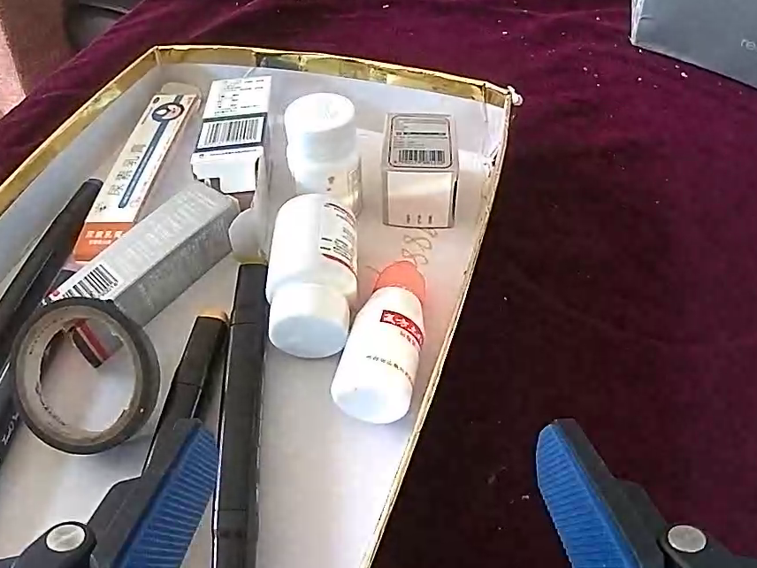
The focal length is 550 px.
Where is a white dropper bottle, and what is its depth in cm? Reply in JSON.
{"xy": [374, 377], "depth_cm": 17.6}
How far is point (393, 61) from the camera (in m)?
0.355
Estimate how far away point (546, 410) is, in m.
0.199
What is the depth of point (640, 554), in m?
0.069
